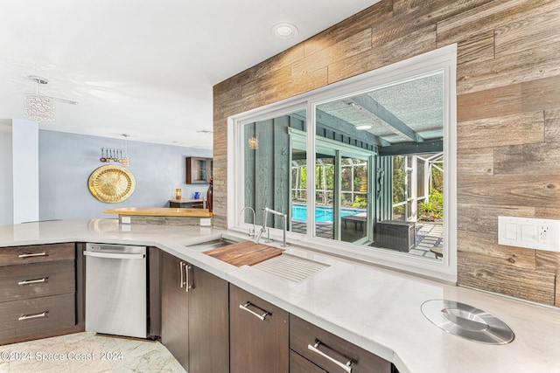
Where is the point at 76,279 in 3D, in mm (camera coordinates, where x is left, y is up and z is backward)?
(1713, -788, -2117)

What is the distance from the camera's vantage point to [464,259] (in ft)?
3.76

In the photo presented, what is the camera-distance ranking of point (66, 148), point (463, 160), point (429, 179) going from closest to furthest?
point (463, 160)
point (429, 179)
point (66, 148)

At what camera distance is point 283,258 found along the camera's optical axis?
1.66m

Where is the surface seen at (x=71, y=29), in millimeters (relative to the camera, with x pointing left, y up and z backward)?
(1390, 1049, -1676)

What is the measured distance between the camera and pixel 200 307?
5.06 ft

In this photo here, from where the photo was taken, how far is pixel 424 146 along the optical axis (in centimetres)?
144

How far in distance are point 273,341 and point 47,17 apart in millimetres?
2273

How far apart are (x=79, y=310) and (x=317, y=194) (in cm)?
222

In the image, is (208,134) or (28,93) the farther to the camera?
(208,134)

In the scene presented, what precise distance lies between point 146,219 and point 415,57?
9.42 feet

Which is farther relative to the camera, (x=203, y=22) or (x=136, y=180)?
(x=136, y=180)

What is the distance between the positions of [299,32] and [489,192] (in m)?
1.46

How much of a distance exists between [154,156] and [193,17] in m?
5.47

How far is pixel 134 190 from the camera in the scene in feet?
19.5

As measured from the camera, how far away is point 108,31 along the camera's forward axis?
1.71m

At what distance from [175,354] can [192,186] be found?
5.80 meters

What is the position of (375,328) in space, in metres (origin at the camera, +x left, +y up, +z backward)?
(-0.31, -0.46, -0.82)

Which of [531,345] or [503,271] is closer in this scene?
[531,345]

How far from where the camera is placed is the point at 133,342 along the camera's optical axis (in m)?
2.10

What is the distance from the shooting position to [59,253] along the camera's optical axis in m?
2.05

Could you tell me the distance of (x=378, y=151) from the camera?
1.82 m

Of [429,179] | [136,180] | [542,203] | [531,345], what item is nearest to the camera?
[531,345]
